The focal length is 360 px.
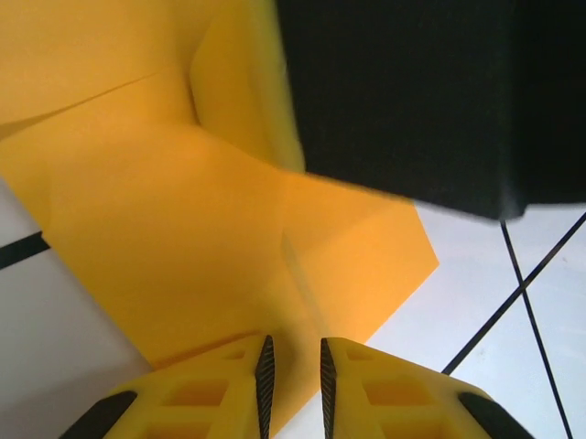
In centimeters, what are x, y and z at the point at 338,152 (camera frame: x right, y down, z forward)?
(0.7, -1.1, 5.8)

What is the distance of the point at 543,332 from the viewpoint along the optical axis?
16.9 centimetres

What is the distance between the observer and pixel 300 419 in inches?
3.97

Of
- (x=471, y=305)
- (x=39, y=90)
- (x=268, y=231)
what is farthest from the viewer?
(x=471, y=305)

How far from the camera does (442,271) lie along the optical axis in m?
0.13

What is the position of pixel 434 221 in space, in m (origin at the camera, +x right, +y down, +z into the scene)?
(0.053, 0.000, 0.133)

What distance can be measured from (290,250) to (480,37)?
0.07 m

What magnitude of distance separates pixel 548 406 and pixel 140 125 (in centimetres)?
20.8

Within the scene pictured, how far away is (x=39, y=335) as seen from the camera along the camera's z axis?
71 mm

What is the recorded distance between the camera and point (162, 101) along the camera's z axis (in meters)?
0.09

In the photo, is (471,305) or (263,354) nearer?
(263,354)

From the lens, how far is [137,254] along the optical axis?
81 mm

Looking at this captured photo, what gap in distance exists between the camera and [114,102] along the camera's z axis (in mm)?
80

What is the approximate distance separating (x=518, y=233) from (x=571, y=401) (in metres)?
0.09

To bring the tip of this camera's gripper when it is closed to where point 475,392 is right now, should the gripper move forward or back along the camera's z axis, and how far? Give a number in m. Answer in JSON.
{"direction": "back", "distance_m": 0.030}

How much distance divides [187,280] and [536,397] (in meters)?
0.17

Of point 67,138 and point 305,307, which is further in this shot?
point 305,307

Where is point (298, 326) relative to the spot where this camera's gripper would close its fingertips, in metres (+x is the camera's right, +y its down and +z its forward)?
(0.000, -0.005, 0.008)

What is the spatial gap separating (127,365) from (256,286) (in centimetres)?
3.5

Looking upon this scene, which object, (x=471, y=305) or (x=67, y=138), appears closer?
(x=67, y=138)

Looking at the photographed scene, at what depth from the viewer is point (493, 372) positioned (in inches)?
5.80

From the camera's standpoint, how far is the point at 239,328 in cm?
9.3

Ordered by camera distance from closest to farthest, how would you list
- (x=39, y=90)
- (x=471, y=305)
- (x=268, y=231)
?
(x=39, y=90), (x=268, y=231), (x=471, y=305)

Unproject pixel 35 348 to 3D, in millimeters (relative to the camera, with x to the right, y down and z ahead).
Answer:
(-51, 25, 71)

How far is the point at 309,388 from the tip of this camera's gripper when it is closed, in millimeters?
16

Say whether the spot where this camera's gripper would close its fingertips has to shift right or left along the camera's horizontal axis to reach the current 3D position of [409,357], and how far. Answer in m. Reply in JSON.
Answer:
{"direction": "right", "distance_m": 0.039}

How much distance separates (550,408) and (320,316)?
0.471ft
